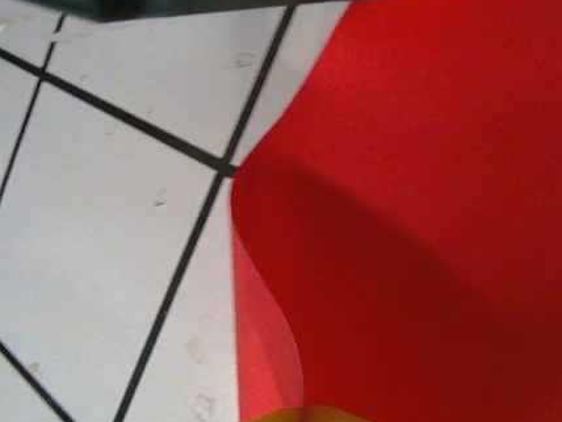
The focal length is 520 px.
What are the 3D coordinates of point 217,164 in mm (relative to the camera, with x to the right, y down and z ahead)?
(-18, -13, 152)

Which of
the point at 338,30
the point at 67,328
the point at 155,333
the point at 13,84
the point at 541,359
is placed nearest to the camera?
the point at 541,359

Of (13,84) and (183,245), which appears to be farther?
(13,84)

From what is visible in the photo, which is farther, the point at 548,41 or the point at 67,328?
the point at 67,328

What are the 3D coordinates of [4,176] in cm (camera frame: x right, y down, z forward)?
(-11.0, -1.3, 20.9)

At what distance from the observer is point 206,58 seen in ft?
0.522

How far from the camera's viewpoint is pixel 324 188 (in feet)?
0.429

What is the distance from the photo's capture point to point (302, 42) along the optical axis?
0.142 meters

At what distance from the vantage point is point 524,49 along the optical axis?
110mm

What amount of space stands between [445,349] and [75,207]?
5.27 inches

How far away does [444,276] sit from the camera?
0.112m

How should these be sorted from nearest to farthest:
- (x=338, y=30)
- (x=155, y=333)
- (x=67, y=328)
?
1. (x=338, y=30)
2. (x=155, y=333)
3. (x=67, y=328)

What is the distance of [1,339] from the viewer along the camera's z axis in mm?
198

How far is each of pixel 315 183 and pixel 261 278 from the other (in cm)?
2.9

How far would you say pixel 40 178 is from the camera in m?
0.196

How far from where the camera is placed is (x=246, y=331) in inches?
5.46

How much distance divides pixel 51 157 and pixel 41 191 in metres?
0.013

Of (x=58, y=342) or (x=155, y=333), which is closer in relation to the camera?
(x=155, y=333)

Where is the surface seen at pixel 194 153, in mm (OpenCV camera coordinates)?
(-26, -17, 157)

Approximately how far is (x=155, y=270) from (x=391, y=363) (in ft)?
0.259

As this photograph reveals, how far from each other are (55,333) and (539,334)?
15.4 cm

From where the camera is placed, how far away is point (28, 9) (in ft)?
0.700

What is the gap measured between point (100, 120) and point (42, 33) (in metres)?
0.054
